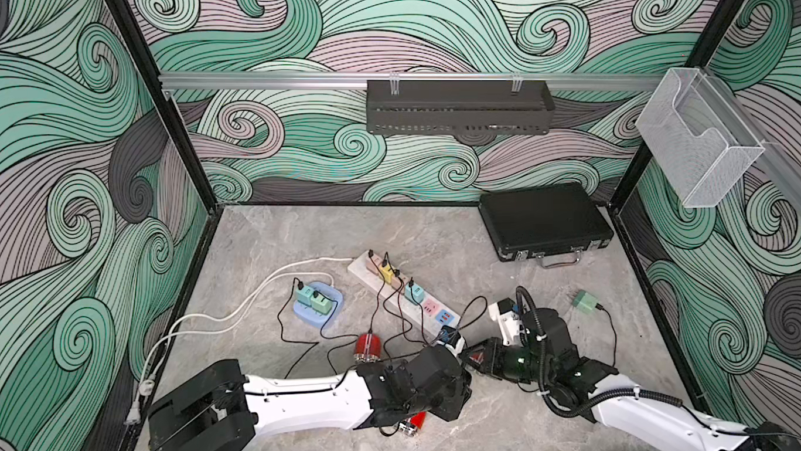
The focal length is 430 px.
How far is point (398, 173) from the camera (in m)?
1.203
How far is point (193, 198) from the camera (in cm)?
118.7
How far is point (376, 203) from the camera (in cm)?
126.7
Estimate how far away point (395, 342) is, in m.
0.967
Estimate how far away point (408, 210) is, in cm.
122.7
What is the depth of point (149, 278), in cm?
98.0
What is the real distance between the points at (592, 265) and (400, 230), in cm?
50.7
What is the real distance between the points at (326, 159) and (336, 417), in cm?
78.2
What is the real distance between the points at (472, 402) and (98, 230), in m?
0.811
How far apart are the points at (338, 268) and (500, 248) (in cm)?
41.6
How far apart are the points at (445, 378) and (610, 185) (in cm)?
90.9
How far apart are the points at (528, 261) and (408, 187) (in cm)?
39.5
